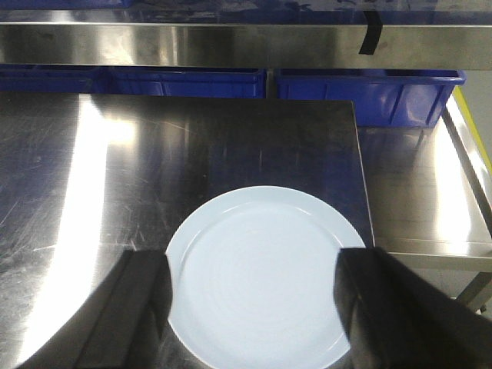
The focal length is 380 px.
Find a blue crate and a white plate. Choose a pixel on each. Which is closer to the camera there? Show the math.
Blue crate: at (393, 98), depth: about 102.5 cm
White plate: at (251, 257), depth: about 35.8 cm
Depths: 35.8 < 102.5
Answer: white plate
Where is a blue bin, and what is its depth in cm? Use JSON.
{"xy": [96, 80], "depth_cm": 93.1}
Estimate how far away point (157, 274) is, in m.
0.098
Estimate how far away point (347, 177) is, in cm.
42.6
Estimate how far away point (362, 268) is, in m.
0.100
